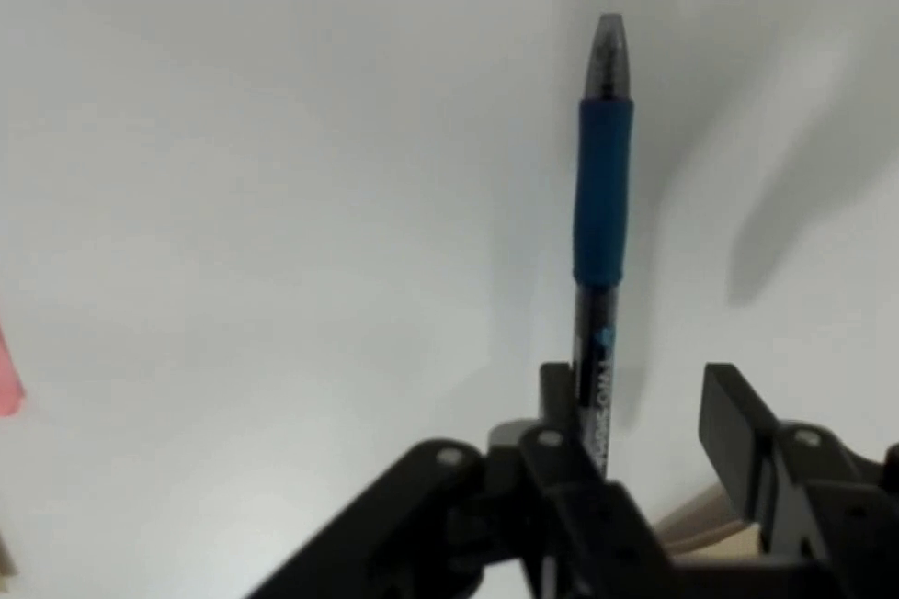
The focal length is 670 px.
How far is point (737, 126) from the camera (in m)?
0.171
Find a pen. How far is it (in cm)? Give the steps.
Position in the image: (608, 108)
Edge pixels: (573, 243), (624, 245)
Size in the image = √((624 − 573)² + (245 − 243)²) = 51 px
Physical size ≈ 1.2 cm
Depth = focal length × physical size / size in the image = 670 × 1.2 / 51 = 15.8 cm
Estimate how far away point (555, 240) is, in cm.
18.0
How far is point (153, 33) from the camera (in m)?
0.154
